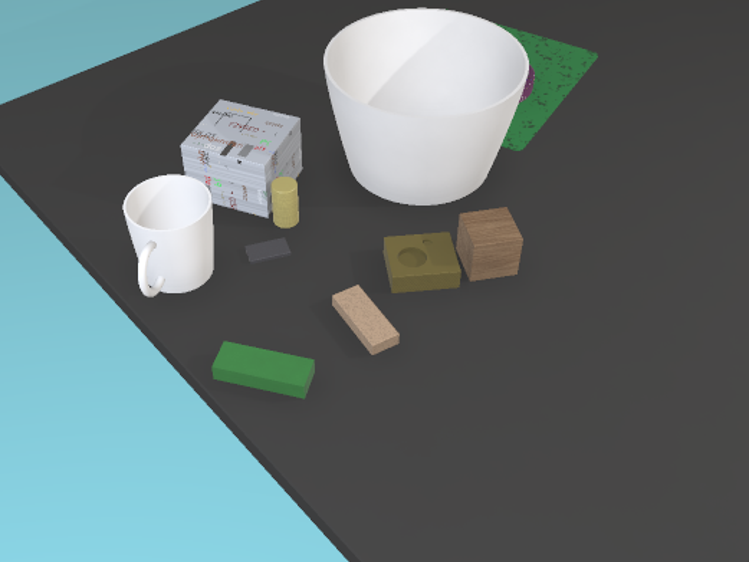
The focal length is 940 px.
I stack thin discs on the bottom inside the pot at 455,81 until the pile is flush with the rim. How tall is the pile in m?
roughly 0.15 m

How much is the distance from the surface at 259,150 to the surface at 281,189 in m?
roughly 0.06 m

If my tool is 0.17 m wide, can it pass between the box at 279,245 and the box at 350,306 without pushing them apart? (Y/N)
N

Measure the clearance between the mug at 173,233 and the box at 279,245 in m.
roughly 0.04 m

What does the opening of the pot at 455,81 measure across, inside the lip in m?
roughly 0.24 m

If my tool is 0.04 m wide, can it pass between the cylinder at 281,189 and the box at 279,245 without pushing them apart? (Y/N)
N

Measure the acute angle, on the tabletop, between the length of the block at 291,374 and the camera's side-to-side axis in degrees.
roughly 14 degrees

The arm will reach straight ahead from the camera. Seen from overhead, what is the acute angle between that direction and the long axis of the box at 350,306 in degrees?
roughly 33 degrees

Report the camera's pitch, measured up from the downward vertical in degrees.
roughly 45 degrees

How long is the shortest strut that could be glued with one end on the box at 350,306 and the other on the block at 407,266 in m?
roughly 0.04 m

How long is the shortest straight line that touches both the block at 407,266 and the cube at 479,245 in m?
roughly 0.01 m

